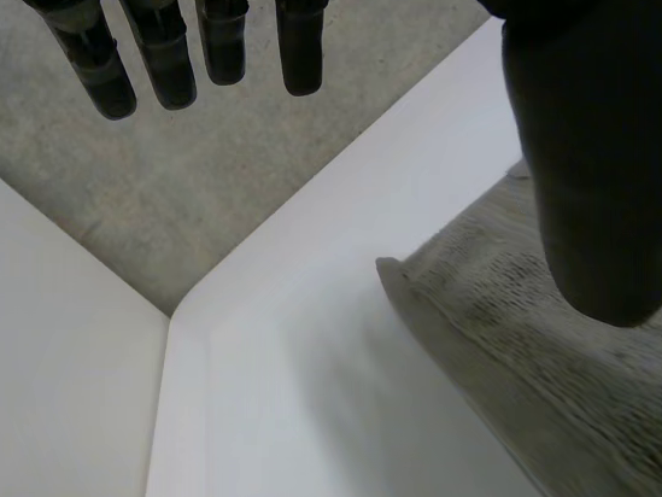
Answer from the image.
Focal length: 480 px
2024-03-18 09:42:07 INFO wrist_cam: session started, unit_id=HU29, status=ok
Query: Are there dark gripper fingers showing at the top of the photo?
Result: Yes, several dark gripper fingers show at the top of the photo.
Query: Which object lies further away from the lens, the surface at (277, 477) or the surface at (468, 182)? Answer in a sentence.
Result: The farther one is the surface at (468, 182).
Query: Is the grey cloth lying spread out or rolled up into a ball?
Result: The visible part of the grey cloth is lying spread out.
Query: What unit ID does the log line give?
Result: The log line gives the unit ID as HU29.
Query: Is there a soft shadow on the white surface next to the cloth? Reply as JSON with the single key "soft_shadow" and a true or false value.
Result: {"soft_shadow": true}
